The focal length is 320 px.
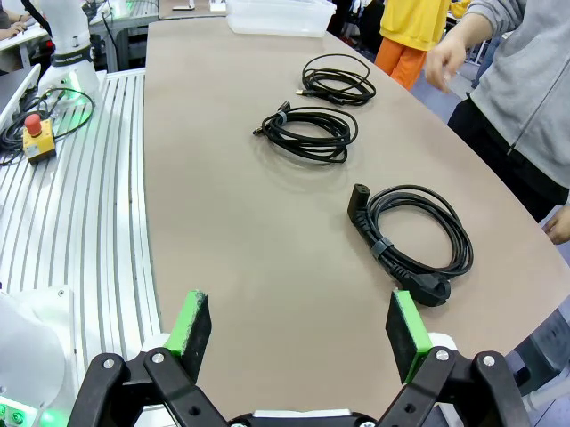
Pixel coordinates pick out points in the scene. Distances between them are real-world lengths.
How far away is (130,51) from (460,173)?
9.045ft

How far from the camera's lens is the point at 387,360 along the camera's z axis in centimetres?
27.0

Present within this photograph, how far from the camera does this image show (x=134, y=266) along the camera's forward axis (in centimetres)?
45.8

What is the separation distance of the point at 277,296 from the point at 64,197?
1.618 ft

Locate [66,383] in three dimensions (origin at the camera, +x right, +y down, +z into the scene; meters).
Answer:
(-0.283, 0.209, 0.306)

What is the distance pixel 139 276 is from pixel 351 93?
49.9 cm

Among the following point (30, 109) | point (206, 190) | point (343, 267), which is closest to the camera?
point (343, 267)

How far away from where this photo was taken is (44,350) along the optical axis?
0.978 feet

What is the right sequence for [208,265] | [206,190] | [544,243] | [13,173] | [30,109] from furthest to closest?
1. [30,109]
2. [13,173]
3. [544,243]
4. [206,190]
5. [208,265]

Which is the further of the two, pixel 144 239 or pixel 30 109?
pixel 30 109

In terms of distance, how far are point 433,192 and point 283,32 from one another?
71.0cm

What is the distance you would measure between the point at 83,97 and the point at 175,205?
2.203ft

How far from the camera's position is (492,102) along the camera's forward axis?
623 millimetres

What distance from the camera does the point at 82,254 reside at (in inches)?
17.78

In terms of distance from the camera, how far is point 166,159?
1.351 feet

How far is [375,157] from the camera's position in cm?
48.2

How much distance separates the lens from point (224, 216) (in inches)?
14.16

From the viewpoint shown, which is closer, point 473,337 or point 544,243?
point 473,337

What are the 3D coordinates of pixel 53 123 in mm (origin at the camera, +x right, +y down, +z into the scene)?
(-630, -266, 681)

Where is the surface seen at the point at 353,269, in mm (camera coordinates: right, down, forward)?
(70, 51, 335)

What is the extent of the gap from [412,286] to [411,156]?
28.0cm

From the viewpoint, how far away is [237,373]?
0.810ft

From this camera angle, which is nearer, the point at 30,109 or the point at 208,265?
the point at 208,265
